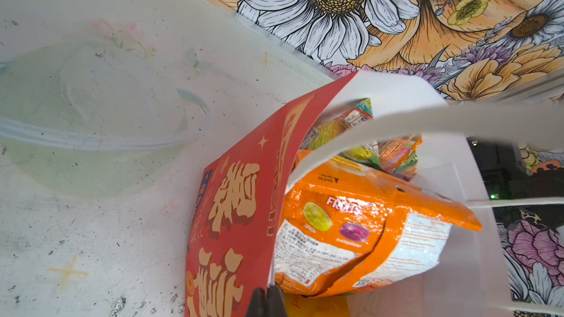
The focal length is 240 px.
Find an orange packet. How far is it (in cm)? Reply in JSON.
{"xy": [363, 232], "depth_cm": 14.8}
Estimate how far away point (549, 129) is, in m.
0.084
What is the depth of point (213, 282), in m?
0.145
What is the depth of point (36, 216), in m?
0.243
